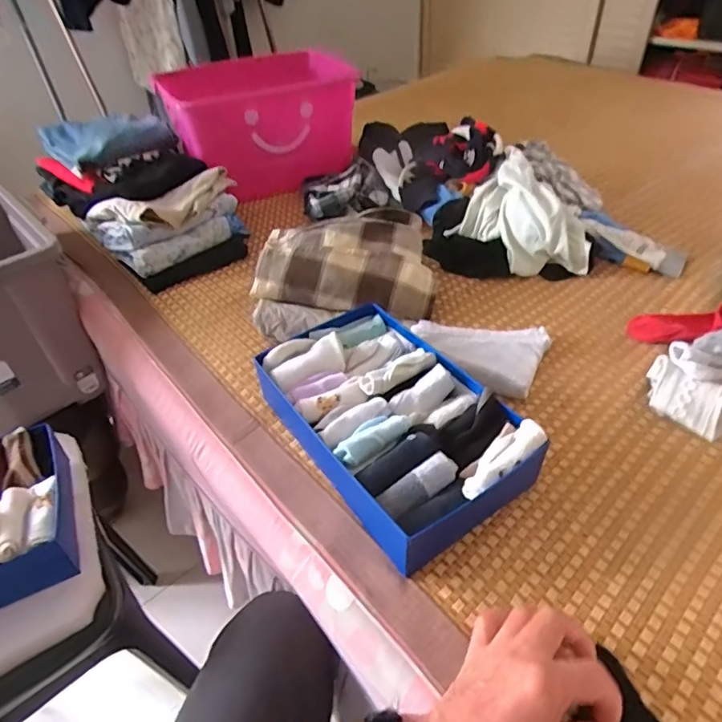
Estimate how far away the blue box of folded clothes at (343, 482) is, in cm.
58.3
